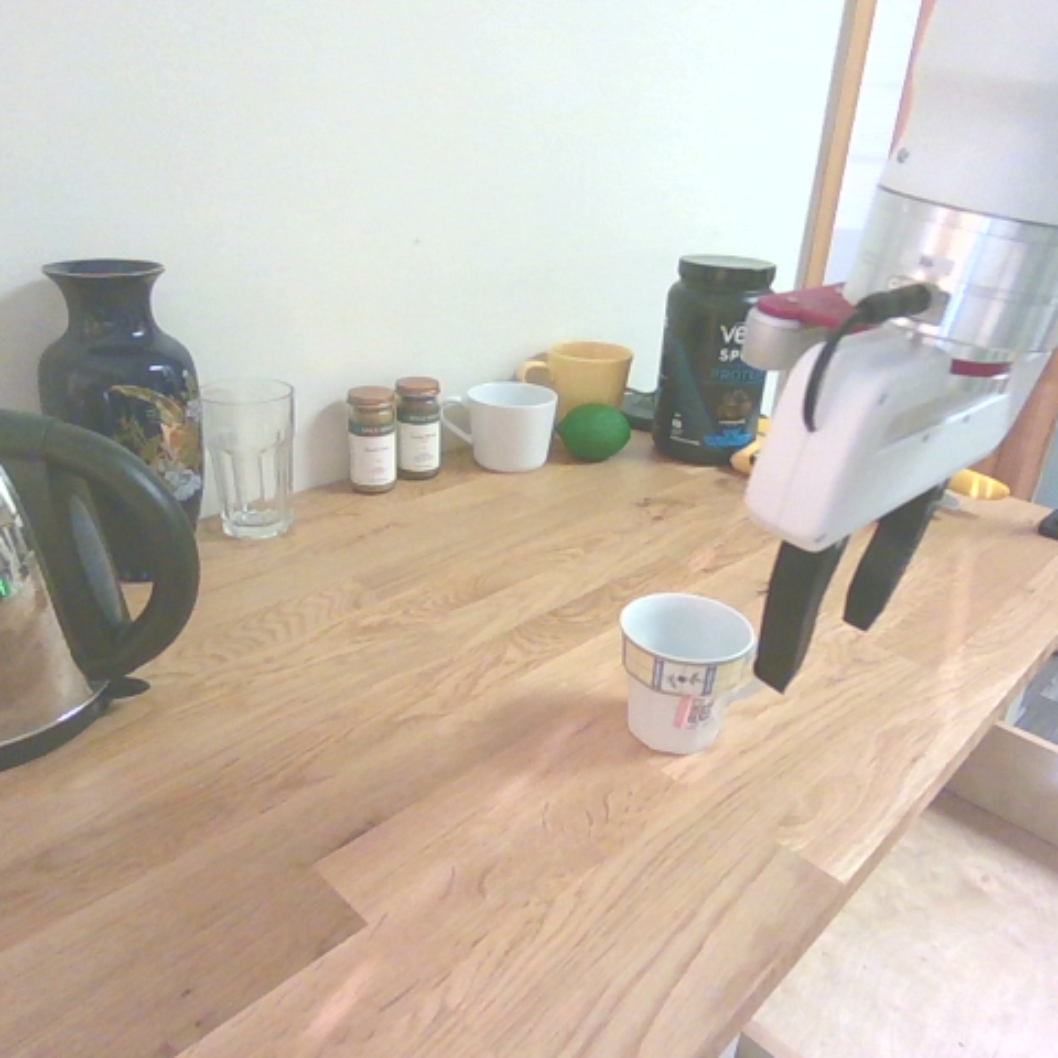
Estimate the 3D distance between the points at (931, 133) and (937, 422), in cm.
11.3
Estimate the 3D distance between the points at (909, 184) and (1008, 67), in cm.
4.8
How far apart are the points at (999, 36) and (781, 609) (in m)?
0.23
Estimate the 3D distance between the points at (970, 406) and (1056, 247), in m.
0.09
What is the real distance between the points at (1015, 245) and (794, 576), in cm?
15.5
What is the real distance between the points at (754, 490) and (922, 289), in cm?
9.8
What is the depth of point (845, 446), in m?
0.31
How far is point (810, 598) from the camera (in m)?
0.39
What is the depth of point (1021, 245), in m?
0.31
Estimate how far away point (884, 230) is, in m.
0.34
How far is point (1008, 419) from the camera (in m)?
0.44
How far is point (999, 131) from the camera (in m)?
0.30
